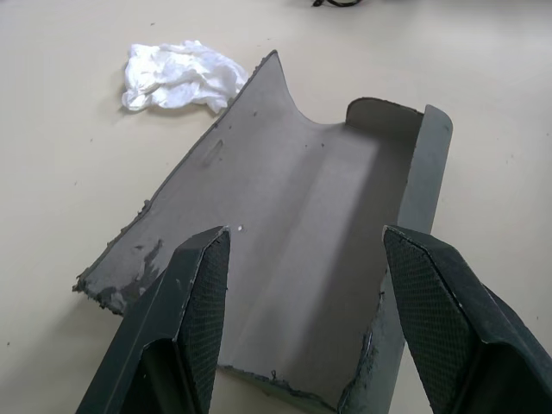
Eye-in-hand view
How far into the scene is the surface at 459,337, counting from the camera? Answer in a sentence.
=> Looking through the camera, the surface at 459,337 is about 2.5 inches away.
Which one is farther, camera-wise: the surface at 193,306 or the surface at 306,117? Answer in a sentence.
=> Ranking the surface at 193,306 and the surface at 306,117 by depth, the farther comes out as the surface at 306,117.
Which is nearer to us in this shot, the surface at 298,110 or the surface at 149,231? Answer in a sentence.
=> Looking at the surface at 298,110 and the surface at 149,231, the camera sits closer to the surface at 149,231.
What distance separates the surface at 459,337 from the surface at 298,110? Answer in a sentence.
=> The straight-line distance between the surface at 459,337 and the surface at 298,110 is 7.0 inches.
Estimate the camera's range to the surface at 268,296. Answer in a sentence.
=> From where the picture was taken, the surface at 268,296 is about 5.7 inches away.
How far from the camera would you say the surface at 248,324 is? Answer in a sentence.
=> From the viewpoint of this photo, the surface at 248,324 is 5.4 inches away.
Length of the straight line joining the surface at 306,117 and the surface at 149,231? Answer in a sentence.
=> The real-world distance between the surface at 306,117 and the surface at 149,231 is approximately 4.9 inches.
